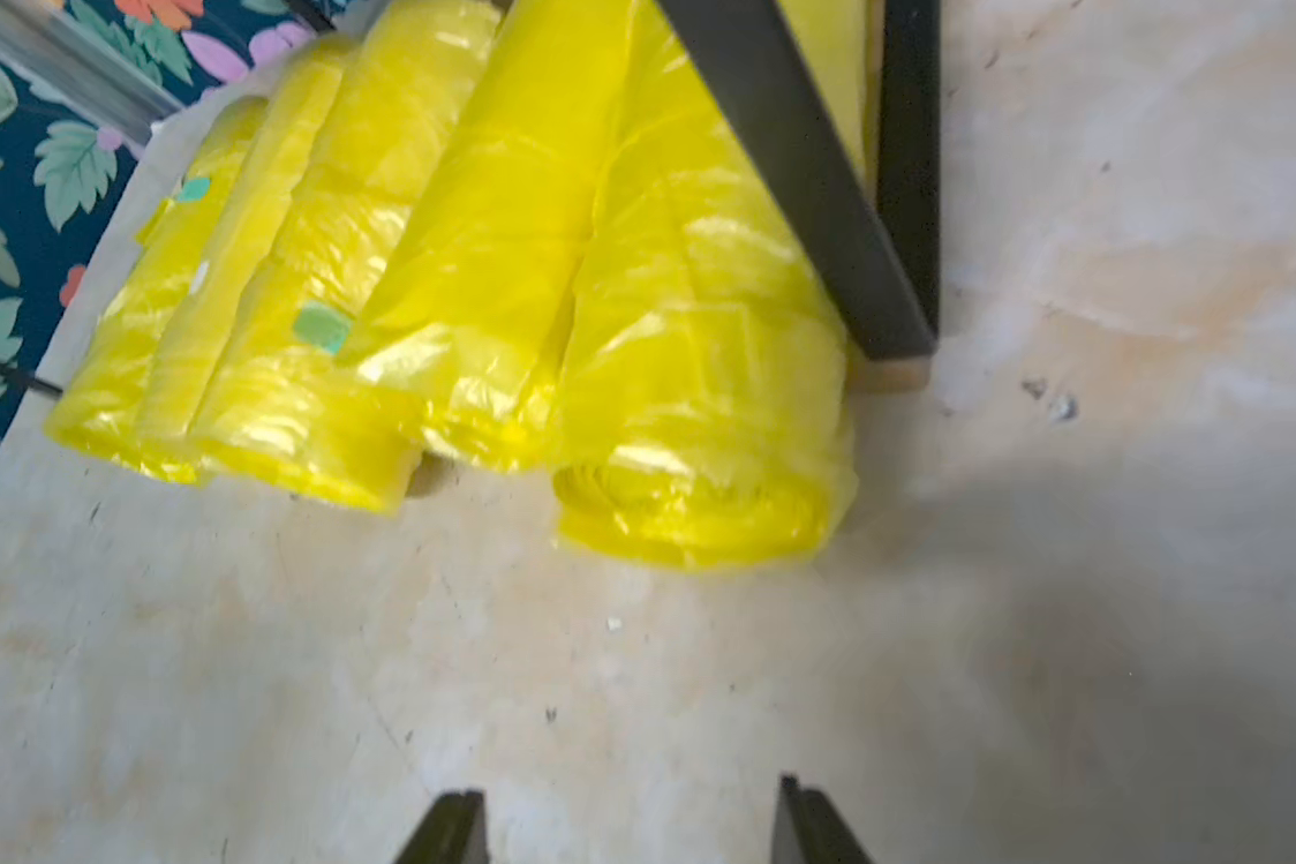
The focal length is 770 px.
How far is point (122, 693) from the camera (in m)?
0.273
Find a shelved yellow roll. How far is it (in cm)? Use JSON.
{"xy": [296, 425], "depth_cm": 18.2}
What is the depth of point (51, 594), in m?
0.337
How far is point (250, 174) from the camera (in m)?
0.241
